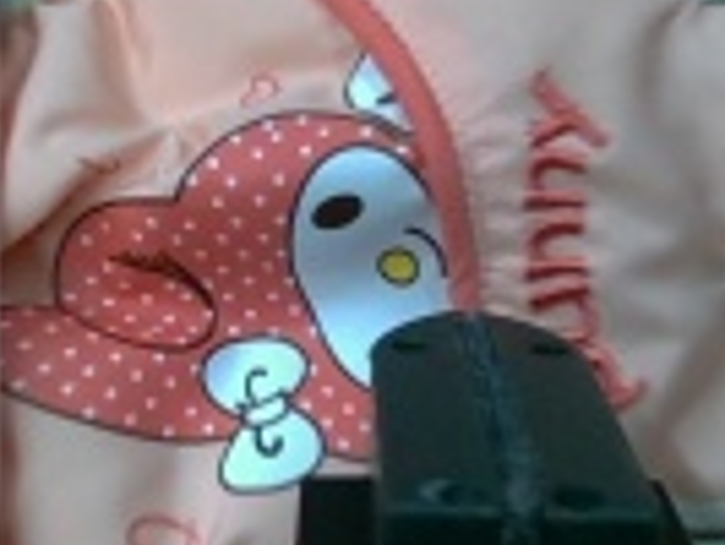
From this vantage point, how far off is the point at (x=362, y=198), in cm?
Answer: 13.0 cm
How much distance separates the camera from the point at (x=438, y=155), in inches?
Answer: 5.1 in
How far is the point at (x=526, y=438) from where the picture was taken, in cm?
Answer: 8.3 cm
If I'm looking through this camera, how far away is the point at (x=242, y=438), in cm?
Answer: 11.5 cm
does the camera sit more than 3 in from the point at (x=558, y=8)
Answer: Yes
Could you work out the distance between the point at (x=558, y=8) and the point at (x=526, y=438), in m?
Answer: 0.063 m
